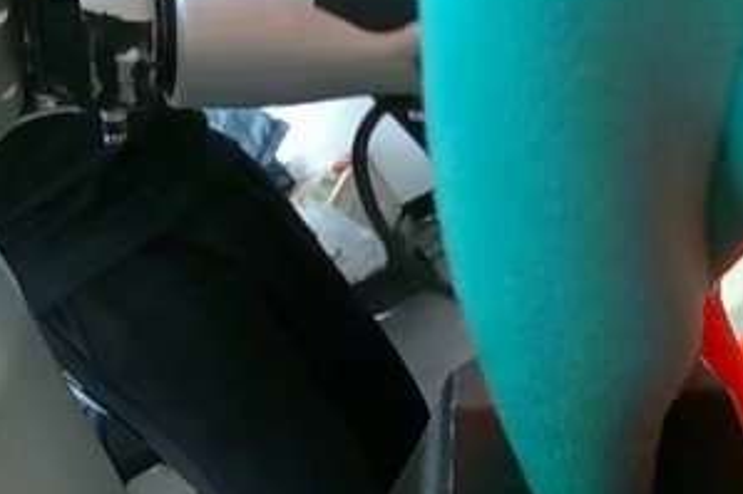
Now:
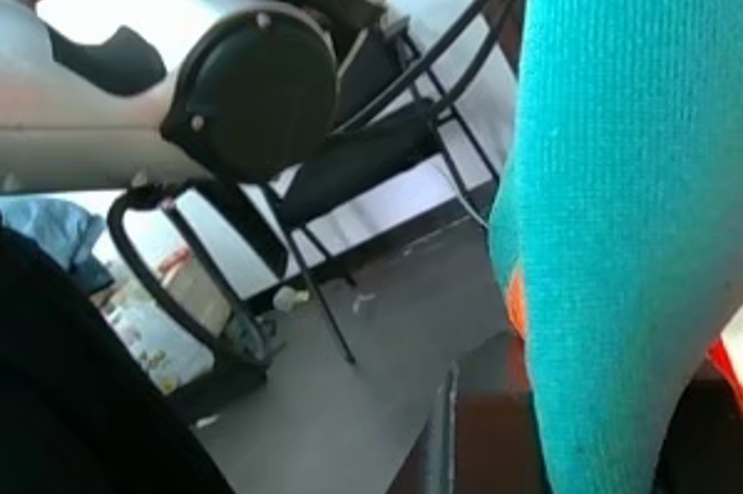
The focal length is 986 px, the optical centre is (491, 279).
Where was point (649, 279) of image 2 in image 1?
moved
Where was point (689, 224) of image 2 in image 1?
moved
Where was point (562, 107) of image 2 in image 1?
moved
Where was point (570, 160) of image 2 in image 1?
moved
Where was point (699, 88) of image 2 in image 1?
moved
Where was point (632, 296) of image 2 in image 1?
moved
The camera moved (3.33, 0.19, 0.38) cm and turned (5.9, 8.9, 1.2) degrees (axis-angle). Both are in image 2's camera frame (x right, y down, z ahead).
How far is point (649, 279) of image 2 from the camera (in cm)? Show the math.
Same point in image 1: it moved, so can't triangulate
Depth by eye: about 6.2 cm
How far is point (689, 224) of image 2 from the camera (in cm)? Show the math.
Same point in image 1: it moved, so can't triangulate
Depth by eye: about 6.2 cm
